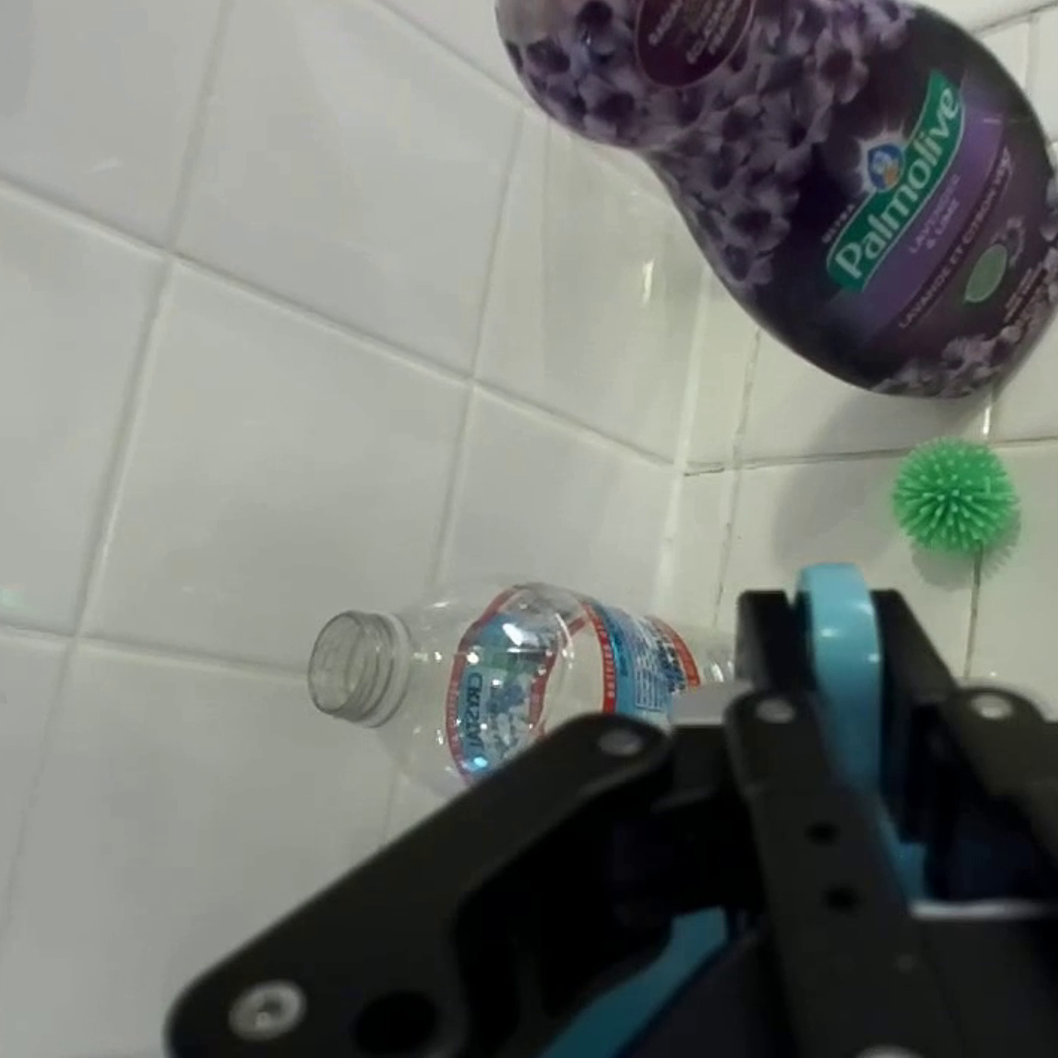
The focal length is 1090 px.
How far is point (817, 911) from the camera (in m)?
0.087
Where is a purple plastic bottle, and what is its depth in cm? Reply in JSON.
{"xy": [834, 130], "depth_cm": 28.5}
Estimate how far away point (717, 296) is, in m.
0.490
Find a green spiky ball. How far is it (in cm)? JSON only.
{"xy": [954, 500], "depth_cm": 35.0}
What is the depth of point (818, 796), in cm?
10.3
